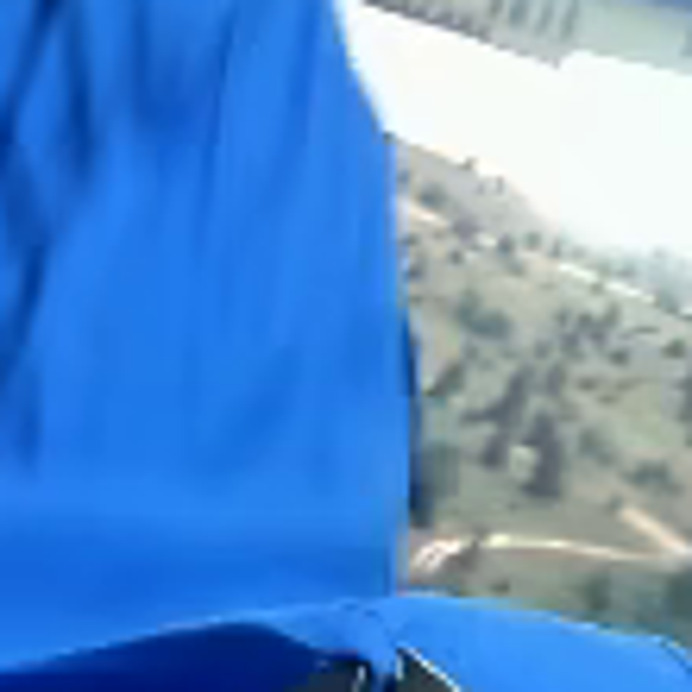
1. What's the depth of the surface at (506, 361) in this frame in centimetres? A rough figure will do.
Approximately 62 centimeters.
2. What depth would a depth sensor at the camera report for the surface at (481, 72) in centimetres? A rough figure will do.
The camera is 66 centimeters from the surface at (481, 72).
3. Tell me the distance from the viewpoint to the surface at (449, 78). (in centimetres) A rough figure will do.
Roughly 66 centimeters.
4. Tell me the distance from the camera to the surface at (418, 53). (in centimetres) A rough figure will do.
Looks like 67 centimeters.
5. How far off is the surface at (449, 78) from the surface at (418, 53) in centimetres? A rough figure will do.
That's roughly 2 centimeters.
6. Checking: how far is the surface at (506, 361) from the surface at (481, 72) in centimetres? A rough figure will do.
Just about 13 centimeters.
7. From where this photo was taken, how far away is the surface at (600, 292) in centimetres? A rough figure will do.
It's about 63 centimeters away.
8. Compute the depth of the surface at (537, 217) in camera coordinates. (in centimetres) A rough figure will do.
64 centimeters, roughly.
